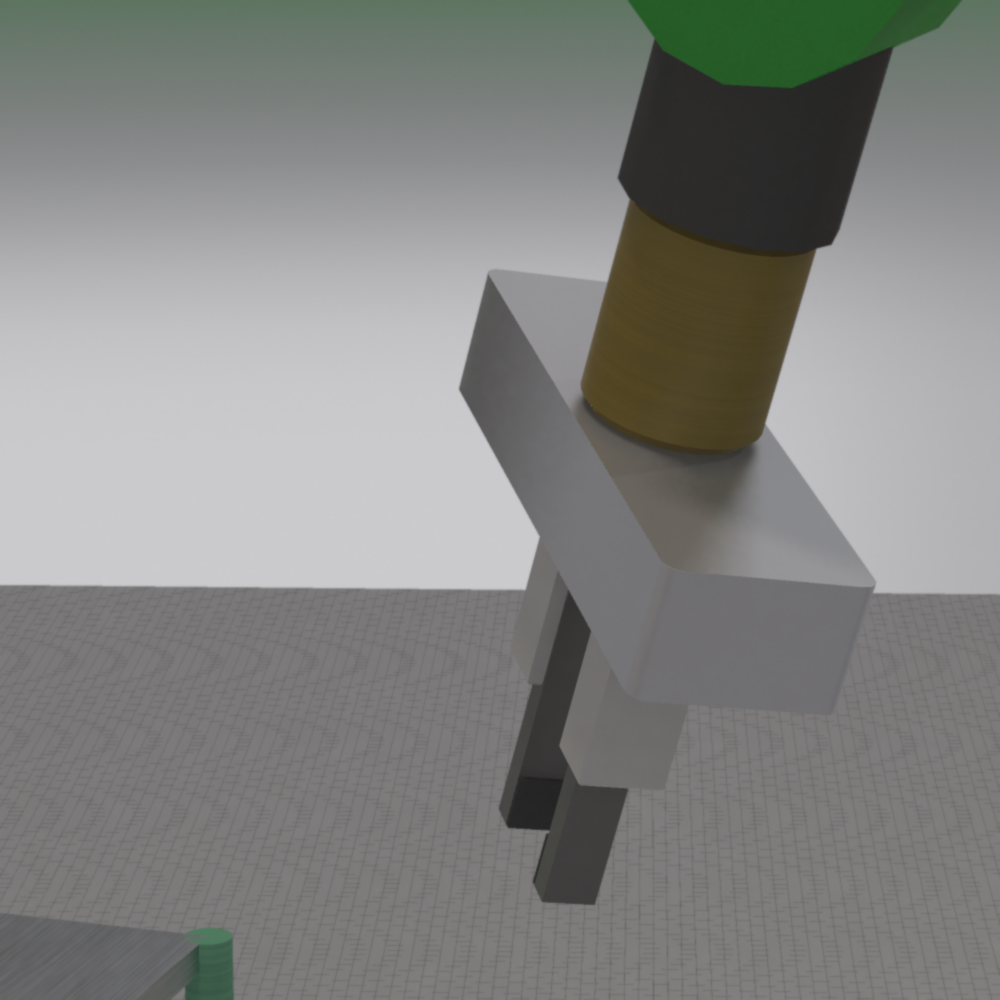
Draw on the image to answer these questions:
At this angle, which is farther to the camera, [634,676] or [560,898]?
[560,898]

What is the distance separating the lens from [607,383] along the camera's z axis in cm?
81.9

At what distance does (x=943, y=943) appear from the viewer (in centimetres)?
382.2

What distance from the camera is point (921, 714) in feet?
15.300

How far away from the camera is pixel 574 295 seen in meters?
0.893

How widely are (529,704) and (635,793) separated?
3464 millimetres

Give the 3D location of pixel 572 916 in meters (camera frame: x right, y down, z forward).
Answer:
(0.081, 0.463, 3.907)

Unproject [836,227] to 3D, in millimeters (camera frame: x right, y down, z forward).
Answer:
(77, -62, 803)

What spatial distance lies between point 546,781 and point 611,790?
0.039m

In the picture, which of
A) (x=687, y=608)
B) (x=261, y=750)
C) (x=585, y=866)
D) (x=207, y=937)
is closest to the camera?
(x=687, y=608)

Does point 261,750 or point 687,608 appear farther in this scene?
point 261,750

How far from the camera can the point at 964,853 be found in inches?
161.96

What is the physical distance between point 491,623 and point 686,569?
4.353 metres

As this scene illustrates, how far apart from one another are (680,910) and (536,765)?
10.053 ft

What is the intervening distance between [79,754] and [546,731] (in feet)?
12.001

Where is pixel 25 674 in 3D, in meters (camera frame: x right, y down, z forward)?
(-0.656, 0.241, 4.855)

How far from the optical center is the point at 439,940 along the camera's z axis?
3.833m

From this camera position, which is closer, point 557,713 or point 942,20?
point 942,20

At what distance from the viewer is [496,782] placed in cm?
437.9

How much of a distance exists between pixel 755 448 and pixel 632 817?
343.7cm

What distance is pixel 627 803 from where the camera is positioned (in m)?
4.297

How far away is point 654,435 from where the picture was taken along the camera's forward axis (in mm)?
815

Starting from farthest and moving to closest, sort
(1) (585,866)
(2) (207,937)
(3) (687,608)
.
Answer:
1. (2) (207,937)
2. (1) (585,866)
3. (3) (687,608)
